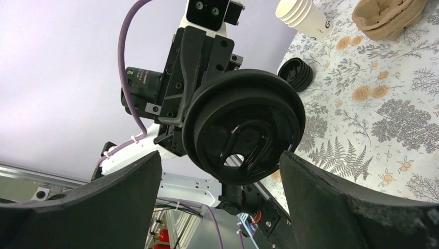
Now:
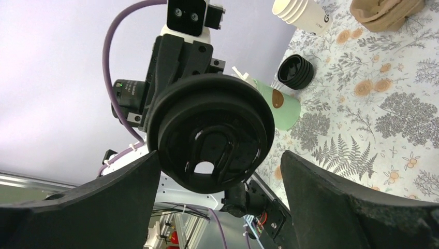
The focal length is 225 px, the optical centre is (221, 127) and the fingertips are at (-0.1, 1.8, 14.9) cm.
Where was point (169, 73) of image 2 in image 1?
[194, 65]
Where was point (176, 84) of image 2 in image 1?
[216, 77]
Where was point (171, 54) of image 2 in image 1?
[194, 47]
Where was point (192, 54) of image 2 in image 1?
[214, 48]
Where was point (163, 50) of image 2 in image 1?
[187, 42]
